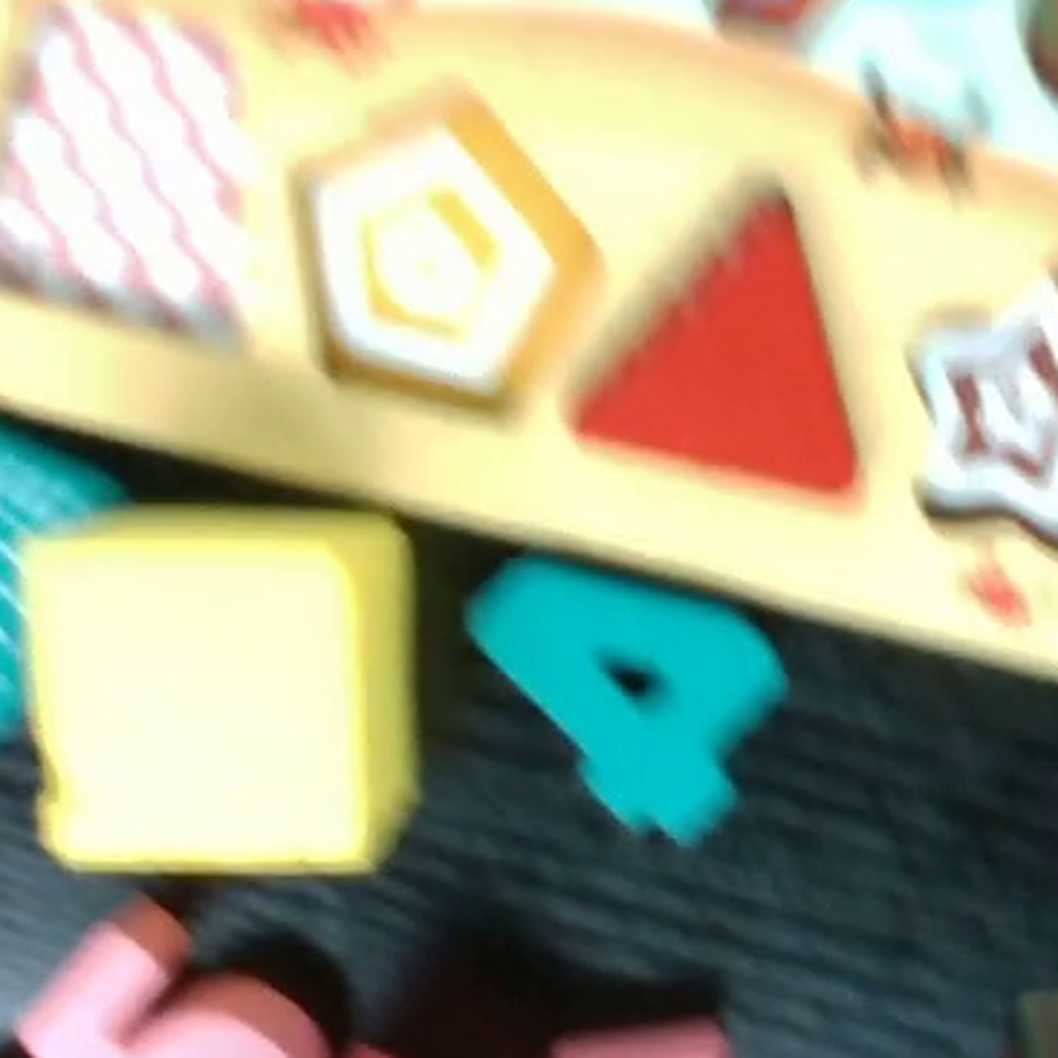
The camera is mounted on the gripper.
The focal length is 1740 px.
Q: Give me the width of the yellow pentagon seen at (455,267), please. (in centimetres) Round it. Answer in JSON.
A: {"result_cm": 3}
